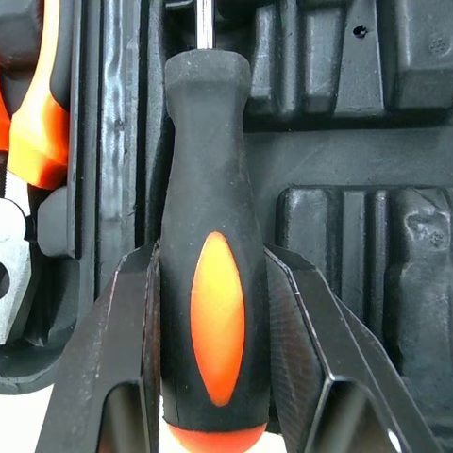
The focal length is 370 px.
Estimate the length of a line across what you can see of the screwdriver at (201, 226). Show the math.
Physical span ≈ 2.2 cm
Endpoints: (162, 227), (258, 225)
Span in pixels = √((258 − 162)² + (227 − 225)²) = 96 px
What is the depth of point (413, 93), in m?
0.101
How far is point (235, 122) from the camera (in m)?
0.089
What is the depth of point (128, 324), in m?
0.062
